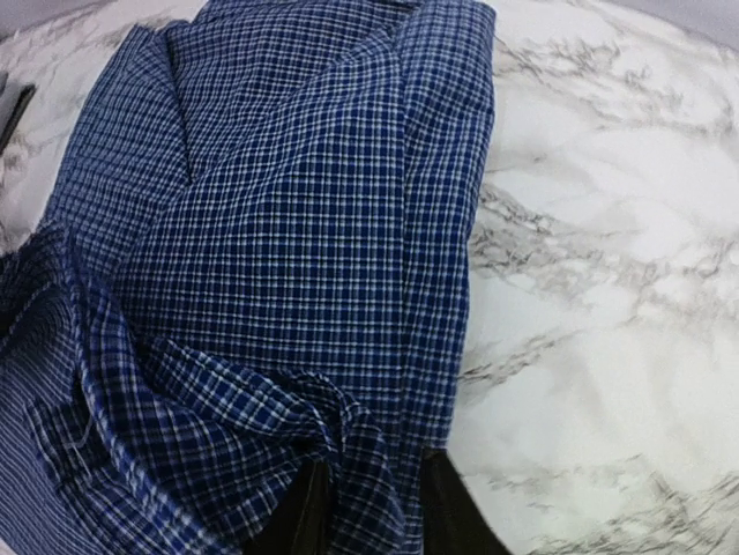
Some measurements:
What's nearer the camera in this picture, point (299, 282) or point (56, 208)?

point (299, 282)

Quick one: depth of point (500, 513)? Round it. Don't use digits.

fifteen centimetres

Estimate the distance from the camera to point (148, 411). Round it. Don't use digits.

thirteen centimetres

Let me know the depth of point (657, 437). Round it. Don't use digits.

fifteen centimetres

camera to point (149, 526) distance pls
Round it. Don't use digits.

thirteen centimetres

Depth estimate for point (240, 436), please. Round it. Don't use digits.

fourteen centimetres

